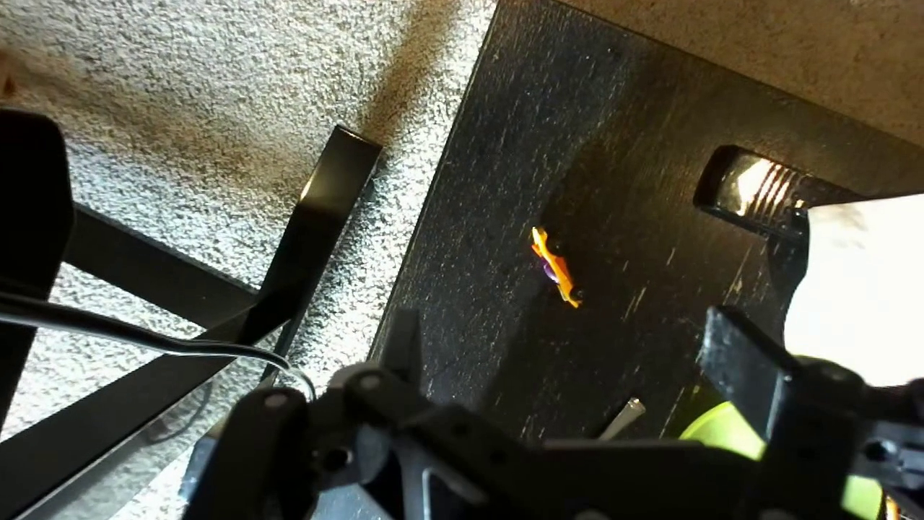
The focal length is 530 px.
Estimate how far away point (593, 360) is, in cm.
46.0
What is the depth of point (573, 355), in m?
0.46
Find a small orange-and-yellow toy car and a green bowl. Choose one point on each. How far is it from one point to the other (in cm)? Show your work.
Small orange-and-yellow toy car: at (553, 262), depth ≈ 42.6 cm
Green bowl: at (720, 428), depth ≈ 45.8 cm
Offset in the image plane ≈ 20.7 cm
Depth offset = 45.8 - 42.6 = 3.2 cm
Straight-line distance = √(offset in the image plane² + depth offset²) = √(20.7² + 3.2²) = 20.9 cm
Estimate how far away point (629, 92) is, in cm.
42.4
